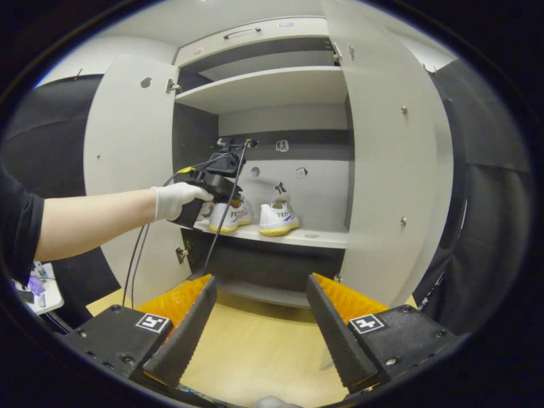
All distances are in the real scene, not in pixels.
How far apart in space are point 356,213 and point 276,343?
440mm

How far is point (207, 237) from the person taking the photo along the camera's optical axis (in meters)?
0.623

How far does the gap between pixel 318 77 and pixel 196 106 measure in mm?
409

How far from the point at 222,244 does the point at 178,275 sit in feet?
0.900

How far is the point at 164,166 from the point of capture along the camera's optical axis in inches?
16.68

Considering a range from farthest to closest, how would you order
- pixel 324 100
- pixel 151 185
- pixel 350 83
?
pixel 324 100 > pixel 151 185 > pixel 350 83

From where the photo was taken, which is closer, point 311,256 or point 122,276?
point 122,276

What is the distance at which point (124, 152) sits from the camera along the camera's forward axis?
0.295 metres

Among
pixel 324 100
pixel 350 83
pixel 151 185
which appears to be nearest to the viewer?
pixel 350 83

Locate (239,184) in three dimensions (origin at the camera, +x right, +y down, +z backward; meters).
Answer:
(-0.126, -0.087, -0.697)

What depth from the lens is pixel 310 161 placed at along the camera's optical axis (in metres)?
0.602

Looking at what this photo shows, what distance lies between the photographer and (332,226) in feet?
1.938

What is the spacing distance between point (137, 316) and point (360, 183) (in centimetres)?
33.9

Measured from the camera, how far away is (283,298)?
1.390 ft

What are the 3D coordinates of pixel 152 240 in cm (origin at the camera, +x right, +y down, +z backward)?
(-31.1, 10.7, -39.0)

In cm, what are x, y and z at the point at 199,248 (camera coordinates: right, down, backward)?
(-25.1, 17.6, -58.0)

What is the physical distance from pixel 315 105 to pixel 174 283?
0.819m

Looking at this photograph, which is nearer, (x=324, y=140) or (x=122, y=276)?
(x=122, y=276)

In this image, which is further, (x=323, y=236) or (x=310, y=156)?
(x=310, y=156)

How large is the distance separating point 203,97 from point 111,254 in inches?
21.52

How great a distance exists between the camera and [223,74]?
1.690ft

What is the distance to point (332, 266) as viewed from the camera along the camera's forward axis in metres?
0.574

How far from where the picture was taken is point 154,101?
338 mm
